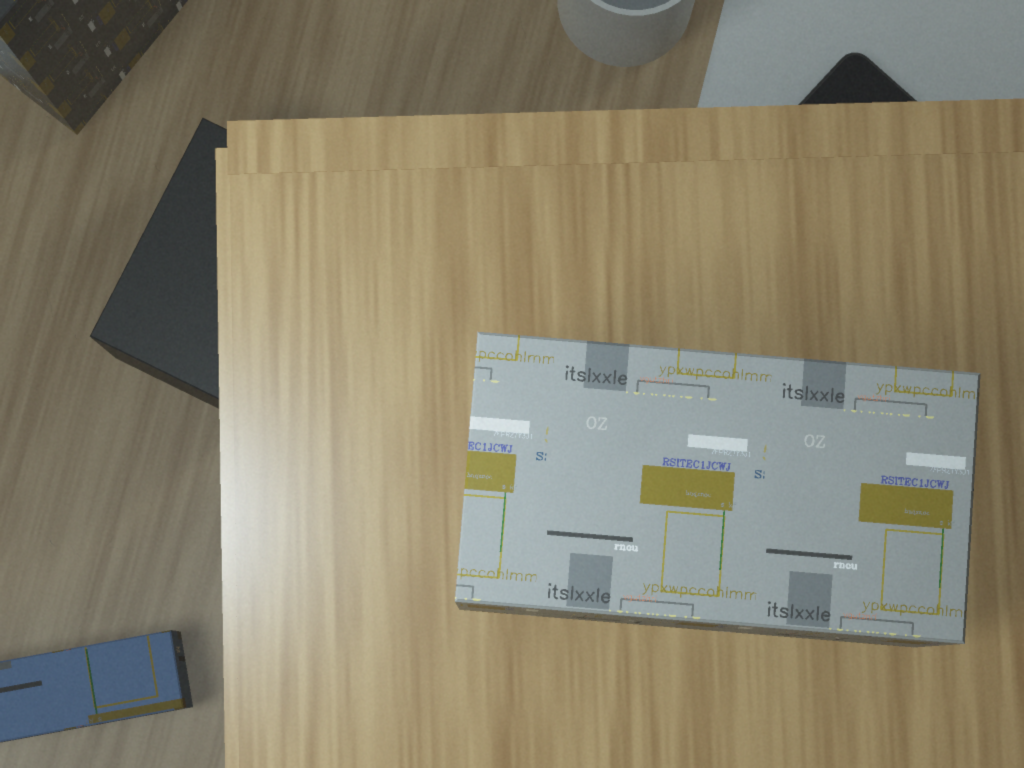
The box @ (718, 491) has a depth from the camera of 2 ft.
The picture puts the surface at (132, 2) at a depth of 4 ft.
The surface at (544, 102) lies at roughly 4 ft from the camera.
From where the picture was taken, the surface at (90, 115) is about 4 ft away.
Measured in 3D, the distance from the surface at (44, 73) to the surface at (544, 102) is 1 ft.
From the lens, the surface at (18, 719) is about 4 ft away.
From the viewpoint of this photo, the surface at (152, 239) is 4 ft away.
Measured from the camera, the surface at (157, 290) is 4 ft away.
